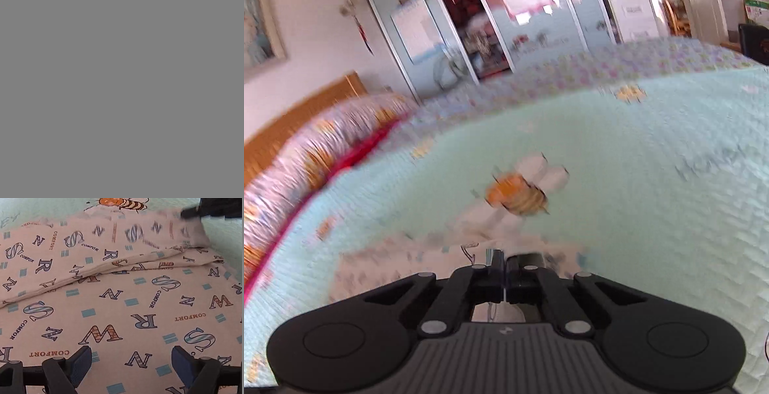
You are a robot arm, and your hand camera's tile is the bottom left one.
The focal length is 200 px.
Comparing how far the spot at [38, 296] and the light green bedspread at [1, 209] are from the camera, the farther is the light green bedspread at [1, 209].
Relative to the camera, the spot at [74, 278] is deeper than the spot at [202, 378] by 15 centimetres.
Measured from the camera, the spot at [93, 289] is 22 centimetres away.
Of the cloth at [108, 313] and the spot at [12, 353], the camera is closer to the spot at [12, 353].
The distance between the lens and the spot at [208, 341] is 18 centimetres.
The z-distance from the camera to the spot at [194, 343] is 18 centimetres.
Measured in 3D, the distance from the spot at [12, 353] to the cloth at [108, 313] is 10 centimetres.
